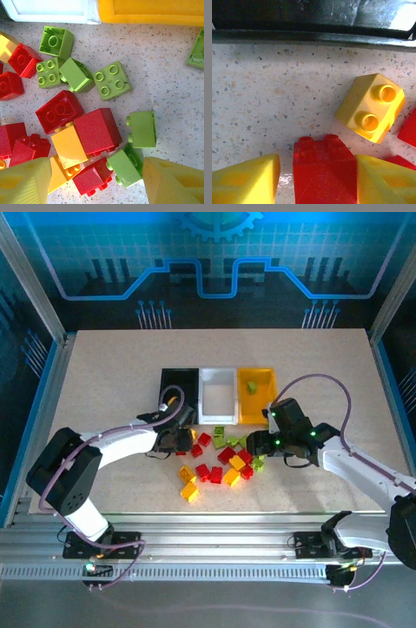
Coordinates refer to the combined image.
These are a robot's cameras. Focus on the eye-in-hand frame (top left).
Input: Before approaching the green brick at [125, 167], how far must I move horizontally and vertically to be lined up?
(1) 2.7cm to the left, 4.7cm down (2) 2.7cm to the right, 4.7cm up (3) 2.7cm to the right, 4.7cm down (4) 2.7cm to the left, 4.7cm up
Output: (3)
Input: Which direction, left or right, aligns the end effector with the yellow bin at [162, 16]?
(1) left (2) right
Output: (2)
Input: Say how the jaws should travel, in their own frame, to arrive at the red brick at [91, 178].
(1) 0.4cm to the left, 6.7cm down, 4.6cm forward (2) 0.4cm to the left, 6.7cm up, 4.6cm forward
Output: (1)
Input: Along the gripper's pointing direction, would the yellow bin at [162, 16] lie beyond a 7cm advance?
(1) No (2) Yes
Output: (2)
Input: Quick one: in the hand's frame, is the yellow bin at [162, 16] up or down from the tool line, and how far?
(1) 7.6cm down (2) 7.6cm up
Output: (2)
